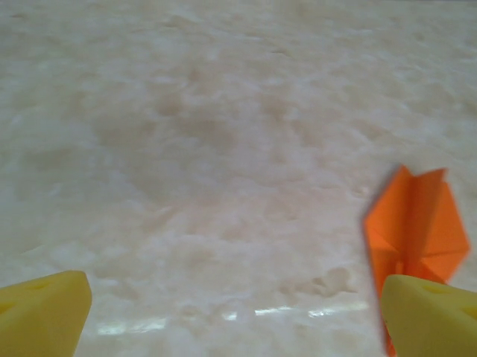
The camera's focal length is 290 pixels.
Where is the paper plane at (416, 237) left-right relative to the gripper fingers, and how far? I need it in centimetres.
My estimate is 19.0 cm to the right.
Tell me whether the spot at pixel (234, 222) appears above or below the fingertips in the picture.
The spot at pixel (234, 222) appears above the fingertips in the picture.
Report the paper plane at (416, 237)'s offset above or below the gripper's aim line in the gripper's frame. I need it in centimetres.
The gripper should go 11.5 cm down.
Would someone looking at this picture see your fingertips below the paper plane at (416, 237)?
Yes.
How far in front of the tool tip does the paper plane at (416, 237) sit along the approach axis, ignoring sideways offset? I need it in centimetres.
About 18.0 cm along the axis.
